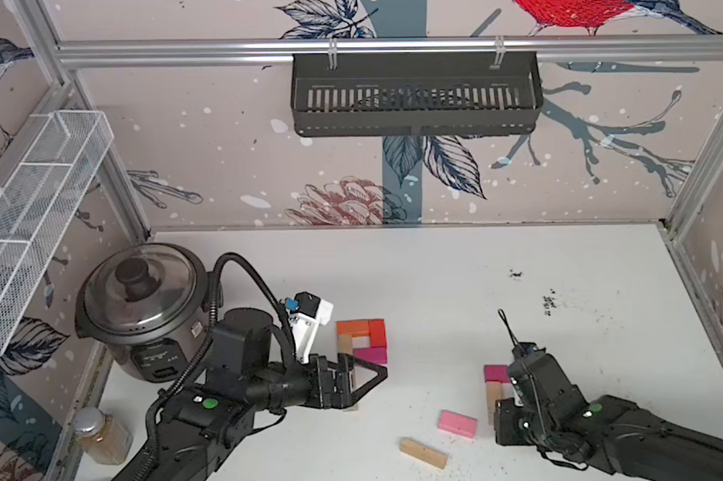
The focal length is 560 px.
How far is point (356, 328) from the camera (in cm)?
105.7
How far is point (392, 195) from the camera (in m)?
1.231
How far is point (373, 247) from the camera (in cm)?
127.9
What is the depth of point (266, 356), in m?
0.659
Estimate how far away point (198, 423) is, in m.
0.581
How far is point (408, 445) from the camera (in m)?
0.908
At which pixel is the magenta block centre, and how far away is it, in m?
(379, 356), 1.015 m
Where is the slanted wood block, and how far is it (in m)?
(412, 449), 0.907 m
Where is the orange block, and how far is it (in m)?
(353, 328), 1.058 m
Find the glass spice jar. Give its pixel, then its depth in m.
(102, 437), 0.844 m
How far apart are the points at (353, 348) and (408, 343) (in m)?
0.104
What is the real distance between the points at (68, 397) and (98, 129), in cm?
48.7
